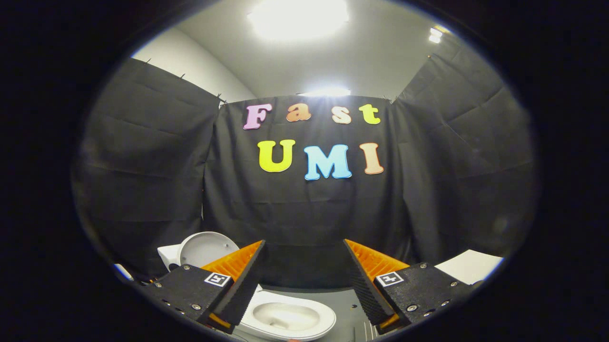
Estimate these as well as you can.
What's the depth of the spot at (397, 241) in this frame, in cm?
97.5cm.
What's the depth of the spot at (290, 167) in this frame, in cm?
120.4cm.
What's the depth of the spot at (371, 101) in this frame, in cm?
127.2cm.
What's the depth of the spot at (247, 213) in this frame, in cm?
114.5cm.
